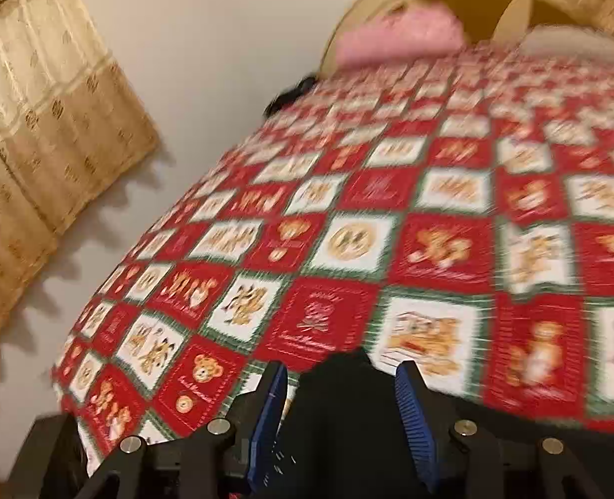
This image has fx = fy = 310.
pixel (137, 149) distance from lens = 126 cm
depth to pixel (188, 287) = 39 cm
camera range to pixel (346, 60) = 119 cm
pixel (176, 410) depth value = 24 cm
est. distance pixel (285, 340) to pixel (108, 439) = 25 cm
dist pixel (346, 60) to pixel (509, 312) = 135 cm
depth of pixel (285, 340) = 25 cm
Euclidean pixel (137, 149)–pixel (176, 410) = 139 cm
